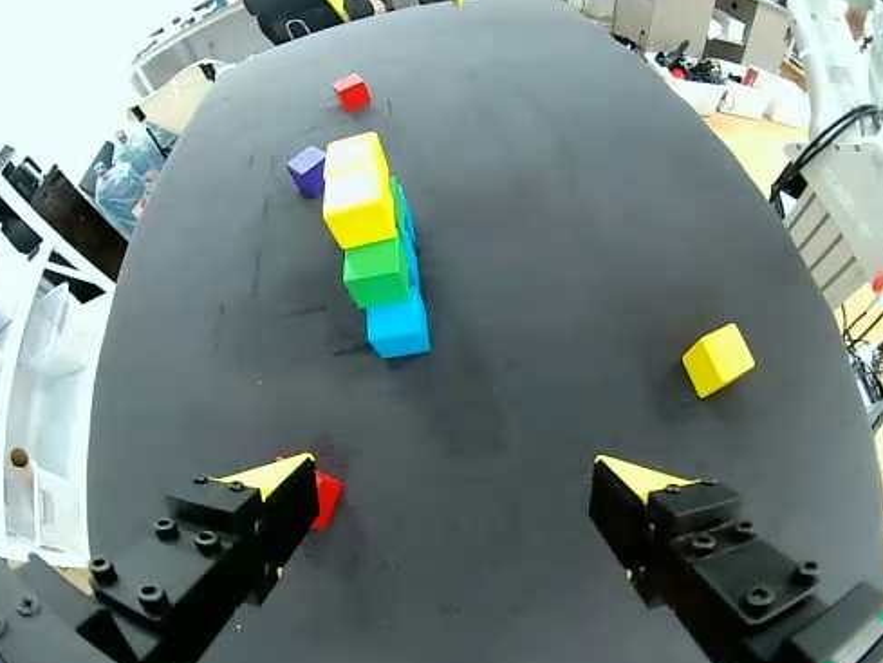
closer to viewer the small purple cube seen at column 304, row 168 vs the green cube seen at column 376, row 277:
the green cube
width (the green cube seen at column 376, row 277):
3.2 cm
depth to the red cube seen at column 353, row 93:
34.8 cm
